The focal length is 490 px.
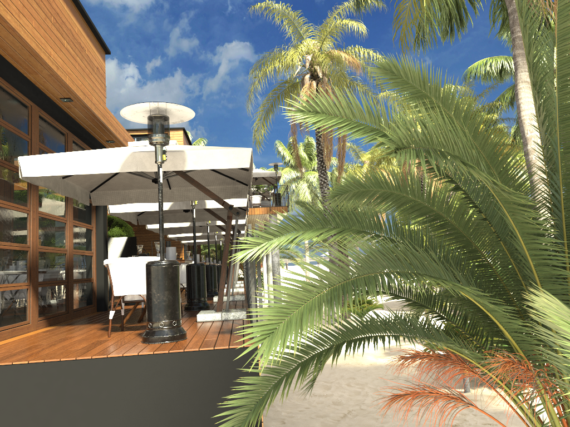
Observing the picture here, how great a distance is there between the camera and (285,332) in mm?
2593

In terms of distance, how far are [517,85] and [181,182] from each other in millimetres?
7754

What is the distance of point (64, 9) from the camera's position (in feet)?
23.6

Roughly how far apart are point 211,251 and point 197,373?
34686 millimetres

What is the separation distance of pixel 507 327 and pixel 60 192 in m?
5.27

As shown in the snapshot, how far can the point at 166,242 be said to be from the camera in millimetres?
6201

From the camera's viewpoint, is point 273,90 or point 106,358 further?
point 273,90

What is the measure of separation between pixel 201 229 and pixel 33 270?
8.16m

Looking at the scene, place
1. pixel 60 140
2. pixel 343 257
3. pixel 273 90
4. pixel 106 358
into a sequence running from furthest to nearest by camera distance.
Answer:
pixel 273 90, pixel 60 140, pixel 106 358, pixel 343 257

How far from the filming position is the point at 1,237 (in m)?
5.31

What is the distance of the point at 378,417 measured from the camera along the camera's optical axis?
756cm

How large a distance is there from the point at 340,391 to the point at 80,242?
5479 mm

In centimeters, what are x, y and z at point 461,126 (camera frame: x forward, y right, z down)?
(436, 156, -69)

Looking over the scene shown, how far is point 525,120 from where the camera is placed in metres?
10.5

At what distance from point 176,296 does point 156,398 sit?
925 mm

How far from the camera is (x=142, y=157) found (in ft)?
16.9

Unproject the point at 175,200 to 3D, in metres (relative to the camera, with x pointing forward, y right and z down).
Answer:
(7.49, -1.66, -0.05)

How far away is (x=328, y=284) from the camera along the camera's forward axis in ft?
9.29

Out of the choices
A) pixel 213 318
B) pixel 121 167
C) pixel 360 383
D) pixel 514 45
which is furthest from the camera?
pixel 514 45

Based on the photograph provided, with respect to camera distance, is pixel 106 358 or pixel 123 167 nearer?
pixel 106 358

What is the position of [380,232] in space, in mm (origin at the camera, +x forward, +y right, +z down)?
(4093, 792, 237)

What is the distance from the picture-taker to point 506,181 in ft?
13.5

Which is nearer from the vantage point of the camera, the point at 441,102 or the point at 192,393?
the point at 192,393
